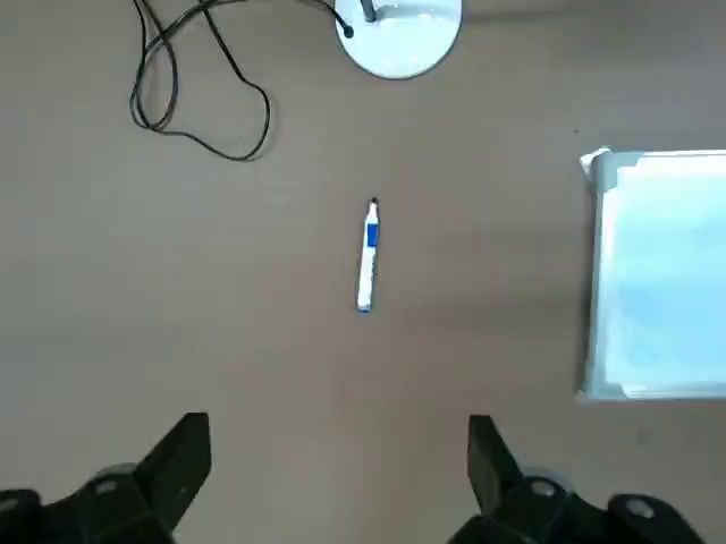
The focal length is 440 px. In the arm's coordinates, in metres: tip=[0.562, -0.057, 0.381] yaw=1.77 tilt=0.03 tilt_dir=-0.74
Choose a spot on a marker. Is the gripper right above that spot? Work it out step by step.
Marker: pixel (371, 218)
Going straight down, the gripper lands at: (370, 275)
Offset right in the picture: about 0.002 m
Offset up in the picture: about 0.068 m
Picture right, in the arm's axes = (cos(yaw), sin(yaw)) = (cos(1.77), sin(1.77)) = (-0.198, 0.980)
Picture up, in the arm's axes = (-sin(yaw), cos(yaw)) = (-0.980, -0.198)
Move = offset right * picture right + offset up * picture up = 0.002 * (-0.198, 0.980) + 0.068 * (-0.980, -0.198) = (-0.067, -0.012) m
New position = tip + move = (0.562, -0.057) + (-0.067, -0.012) = (0.495, -0.069) m
Distance to move = sqrt((-0.067)^2 + (-0.012)^2) = 0.068 m
Lined up (within 0.02 m)? 0.068 >= 0.02, so no
